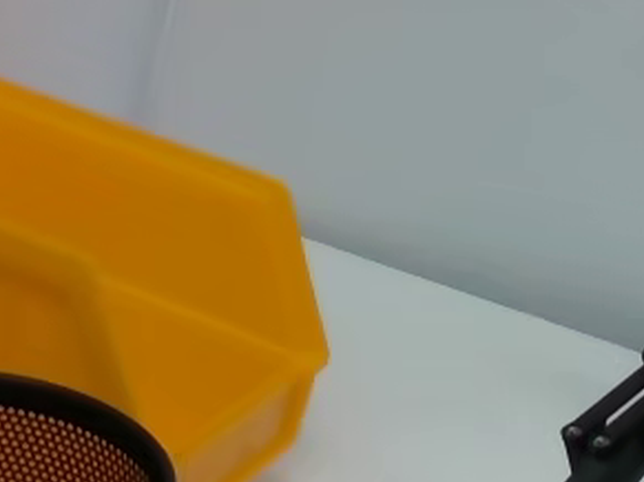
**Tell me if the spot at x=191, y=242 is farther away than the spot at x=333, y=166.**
Nope.

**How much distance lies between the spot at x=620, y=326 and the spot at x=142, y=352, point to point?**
About 40.5 cm.

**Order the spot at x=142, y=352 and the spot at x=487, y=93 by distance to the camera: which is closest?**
The spot at x=142, y=352.

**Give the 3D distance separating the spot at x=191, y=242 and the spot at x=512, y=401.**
About 23.1 cm.

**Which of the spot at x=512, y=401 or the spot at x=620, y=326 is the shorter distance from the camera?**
The spot at x=512, y=401.

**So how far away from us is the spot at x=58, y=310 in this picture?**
About 39.3 cm.

